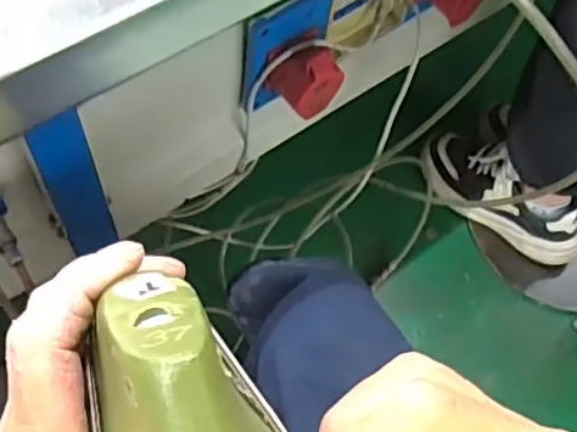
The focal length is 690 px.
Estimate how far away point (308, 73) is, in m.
0.755
